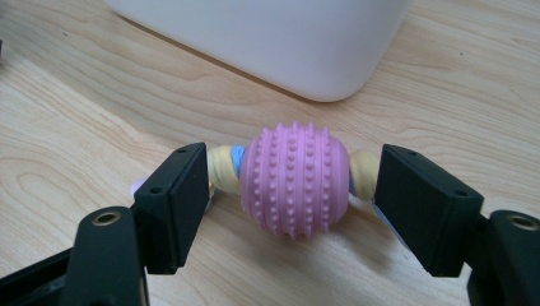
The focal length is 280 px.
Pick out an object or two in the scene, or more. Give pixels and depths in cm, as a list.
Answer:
- spiked pink toy [294, 180]: 11.2 cm

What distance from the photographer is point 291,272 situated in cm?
14.3

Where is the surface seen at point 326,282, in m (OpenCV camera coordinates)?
(0.030, 0.066, 0.140)

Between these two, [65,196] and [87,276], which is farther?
[65,196]

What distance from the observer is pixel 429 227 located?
7.4 cm

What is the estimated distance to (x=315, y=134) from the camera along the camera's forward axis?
11.2 centimetres

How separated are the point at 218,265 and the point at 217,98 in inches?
4.48

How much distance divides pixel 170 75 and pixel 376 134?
0.16 metres

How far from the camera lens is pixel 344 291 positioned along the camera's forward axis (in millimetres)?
138

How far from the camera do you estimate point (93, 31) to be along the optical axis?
239 mm

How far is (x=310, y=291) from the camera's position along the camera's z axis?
13.9cm

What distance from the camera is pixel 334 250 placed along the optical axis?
148mm

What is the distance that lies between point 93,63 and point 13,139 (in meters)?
0.08

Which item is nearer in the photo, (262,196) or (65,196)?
(262,196)

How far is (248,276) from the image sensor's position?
0.14 metres

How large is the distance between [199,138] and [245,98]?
0.146 ft

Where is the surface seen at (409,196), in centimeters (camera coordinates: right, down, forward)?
(4.2, 1.3, 8.2)

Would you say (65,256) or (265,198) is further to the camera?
(265,198)
